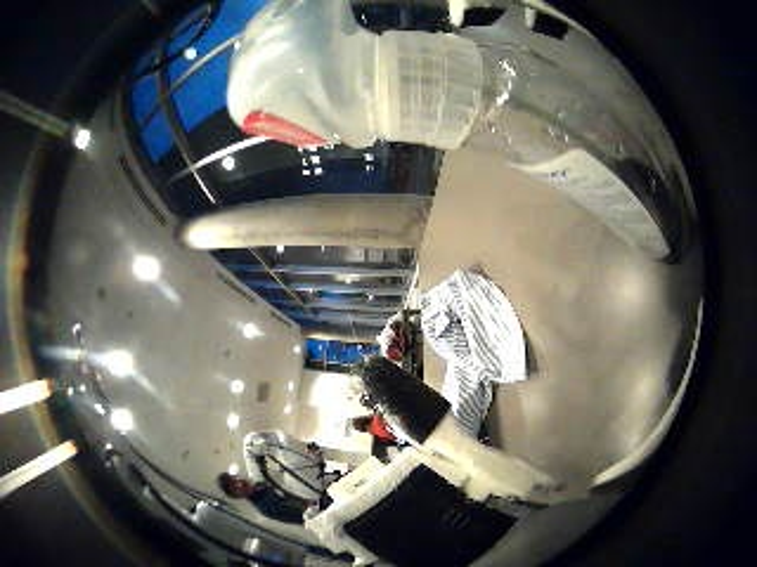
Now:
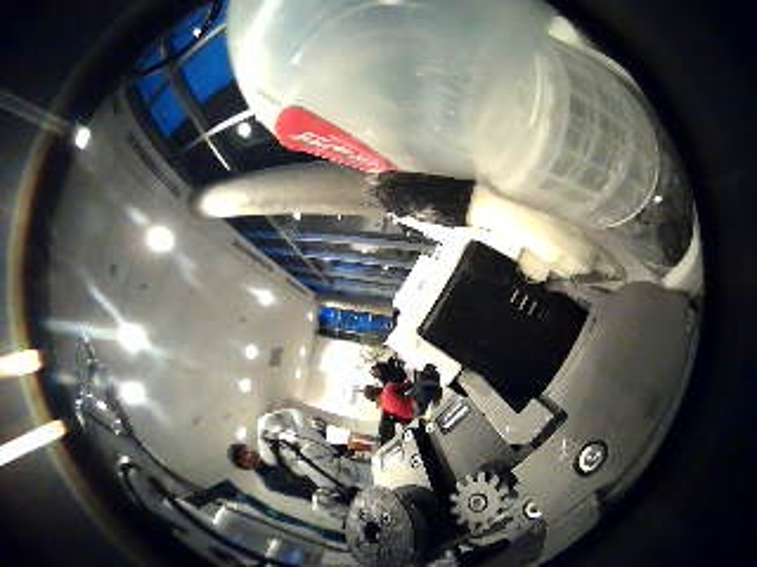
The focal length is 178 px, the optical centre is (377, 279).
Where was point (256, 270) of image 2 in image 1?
[239, 303]
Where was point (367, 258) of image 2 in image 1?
[351, 288]
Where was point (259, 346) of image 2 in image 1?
[245, 380]
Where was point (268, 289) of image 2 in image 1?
[252, 322]
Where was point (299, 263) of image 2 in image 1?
[282, 295]
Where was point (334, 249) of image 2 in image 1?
[317, 280]
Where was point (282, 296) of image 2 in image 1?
[266, 329]
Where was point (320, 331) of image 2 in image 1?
[308, 365]
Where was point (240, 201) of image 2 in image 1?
[223, 233]
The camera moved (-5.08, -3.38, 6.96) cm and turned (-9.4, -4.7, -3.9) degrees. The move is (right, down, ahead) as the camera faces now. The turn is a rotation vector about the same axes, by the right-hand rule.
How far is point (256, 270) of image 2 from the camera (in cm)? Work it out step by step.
Match in image 1: (239, 303)
Lens distortion: too large to triangulate
Depth ≈ 388.4 cm
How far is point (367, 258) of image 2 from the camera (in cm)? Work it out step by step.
Match in image 1: (351, 288)
Lens distortion: small
With the camera's turn undone = (351, 288) rotated by (9.4, 4.7, 3.9) degrees = (366, 257)
Disparity in x = 366 - 367 = -1 px, too small to triangulate
Depth ≈ 450.8 cm
